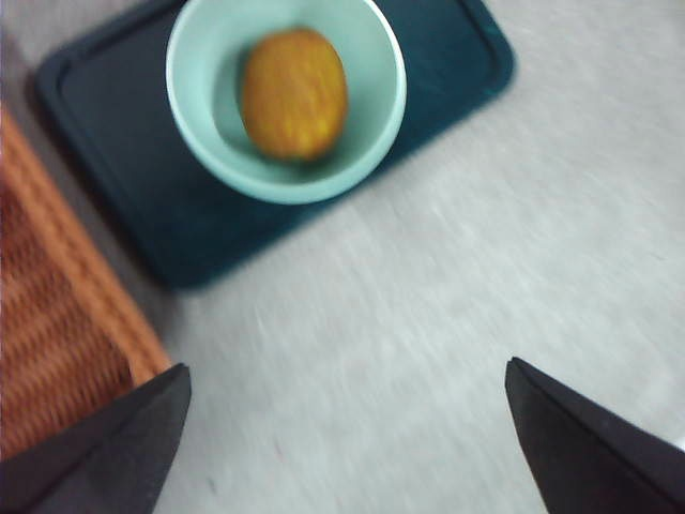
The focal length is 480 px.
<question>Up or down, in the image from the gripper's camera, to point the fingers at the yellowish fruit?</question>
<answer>up</answer>
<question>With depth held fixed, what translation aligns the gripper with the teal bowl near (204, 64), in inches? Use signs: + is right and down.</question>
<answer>(-3.2, -3.0)</answer>
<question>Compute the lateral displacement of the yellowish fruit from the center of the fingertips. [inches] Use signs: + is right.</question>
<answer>-1.2</answer>
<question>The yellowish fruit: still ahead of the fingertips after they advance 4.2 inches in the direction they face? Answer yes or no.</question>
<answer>Yes.</answer>
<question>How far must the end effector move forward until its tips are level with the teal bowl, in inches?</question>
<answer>7.2</answer>
